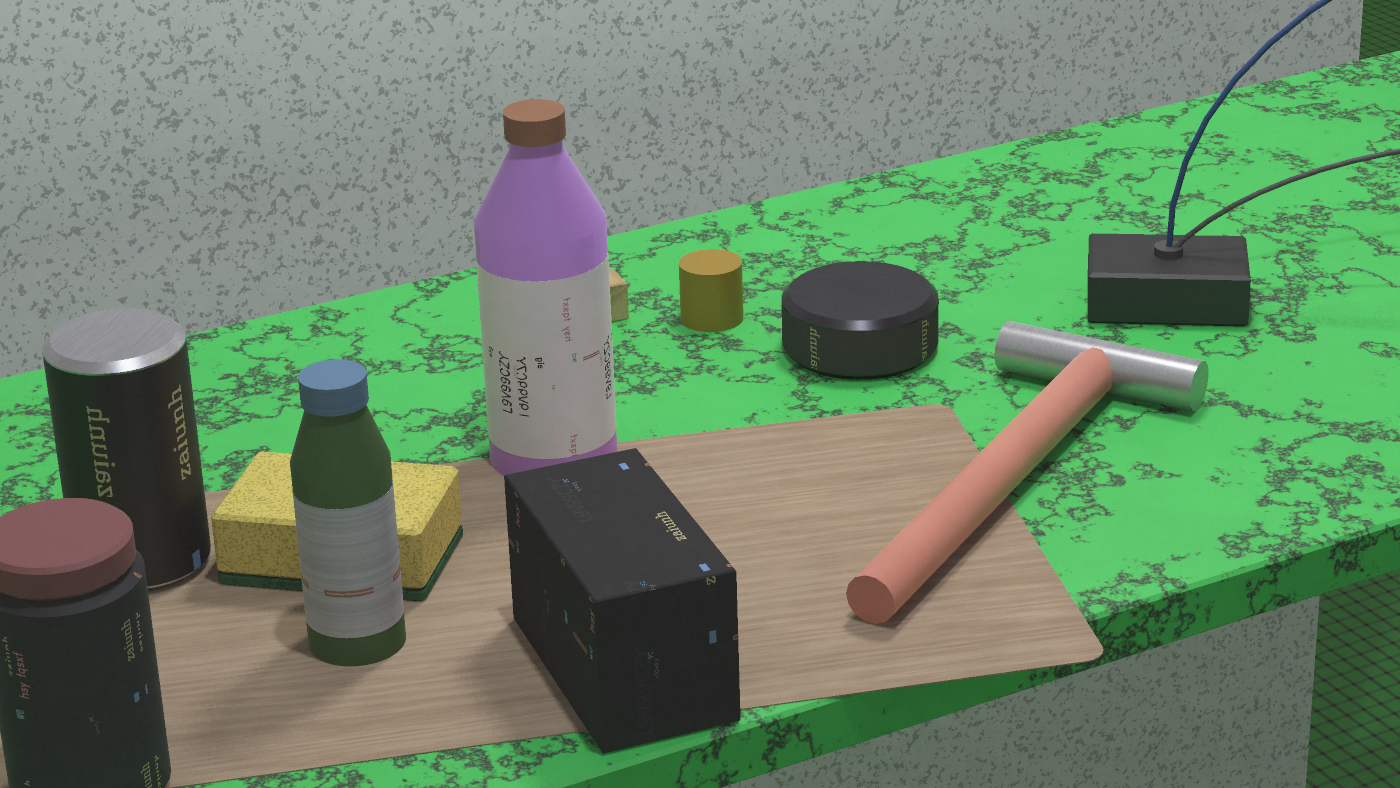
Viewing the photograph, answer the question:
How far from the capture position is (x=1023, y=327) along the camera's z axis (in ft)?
5.22

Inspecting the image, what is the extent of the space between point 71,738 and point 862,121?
3.188 feet

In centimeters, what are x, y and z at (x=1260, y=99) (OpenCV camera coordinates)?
(36.5, -19.2, 195.0)

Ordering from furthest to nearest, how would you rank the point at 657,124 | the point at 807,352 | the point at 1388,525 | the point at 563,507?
the point at 657,124, the point at 807,352, the point at 1388,525, the point at 563,507

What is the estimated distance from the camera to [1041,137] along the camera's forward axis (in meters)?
1.90

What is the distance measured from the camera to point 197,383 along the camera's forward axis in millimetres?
1621

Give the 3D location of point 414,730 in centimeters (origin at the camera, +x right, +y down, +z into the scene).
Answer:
(-12.5, 14.7, 130.6)

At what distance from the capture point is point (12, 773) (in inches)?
48.95

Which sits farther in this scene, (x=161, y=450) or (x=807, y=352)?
(x=807, y=352)

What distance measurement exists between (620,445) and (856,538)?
15.6cm

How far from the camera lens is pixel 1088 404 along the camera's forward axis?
153.6 centimetres

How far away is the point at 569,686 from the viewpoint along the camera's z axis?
1316 mm

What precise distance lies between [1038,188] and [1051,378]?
0.27m

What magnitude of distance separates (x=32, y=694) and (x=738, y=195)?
910mm

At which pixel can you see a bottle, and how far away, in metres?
[346, 520], 1.322 metres

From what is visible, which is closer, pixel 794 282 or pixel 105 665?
pixel 105 665

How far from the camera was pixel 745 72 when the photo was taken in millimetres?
1997

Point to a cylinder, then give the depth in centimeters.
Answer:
(711, 290), 164.8 centimeters

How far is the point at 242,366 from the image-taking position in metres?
1.64
